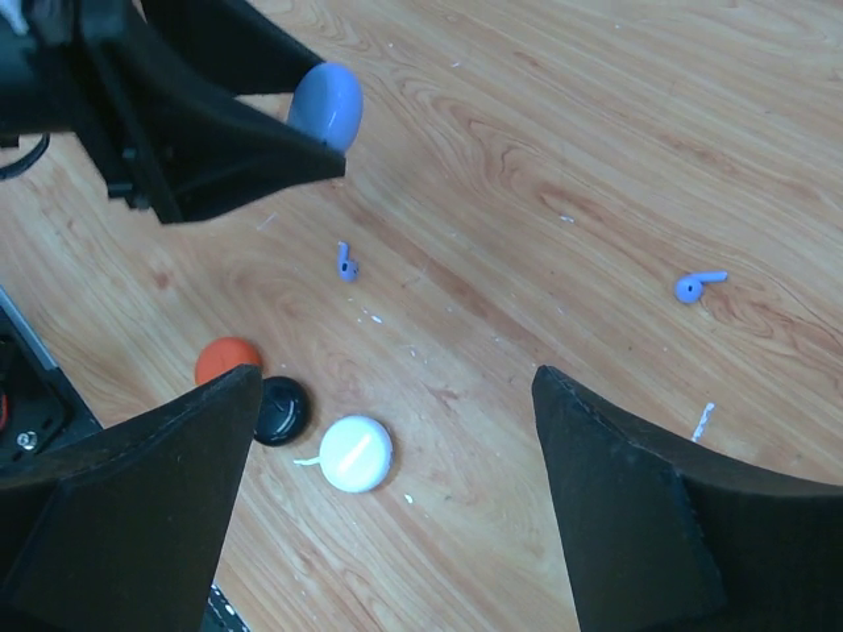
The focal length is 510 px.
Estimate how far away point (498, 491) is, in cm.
32.2
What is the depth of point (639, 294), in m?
0.333
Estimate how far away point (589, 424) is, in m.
0.103
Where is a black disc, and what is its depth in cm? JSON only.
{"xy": [285, 404], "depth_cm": 35.2}
